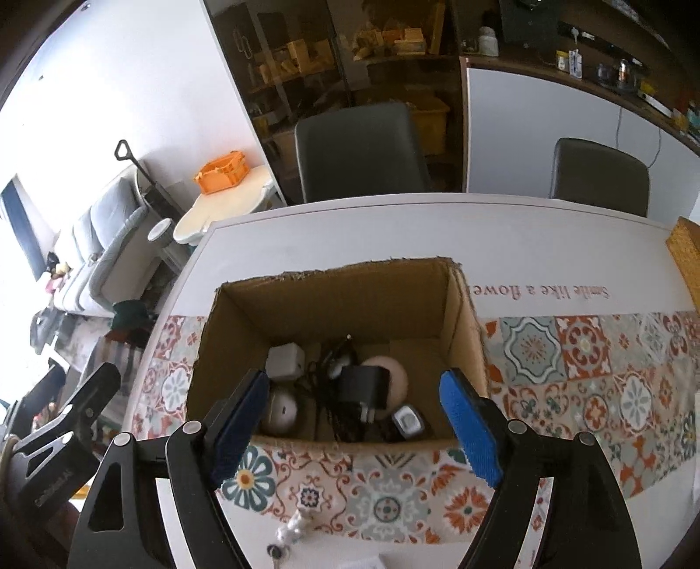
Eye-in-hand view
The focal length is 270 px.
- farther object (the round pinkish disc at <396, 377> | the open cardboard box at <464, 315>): The round pinkish disc
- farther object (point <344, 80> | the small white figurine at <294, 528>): Point <344, 80>
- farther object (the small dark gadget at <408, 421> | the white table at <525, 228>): The white table
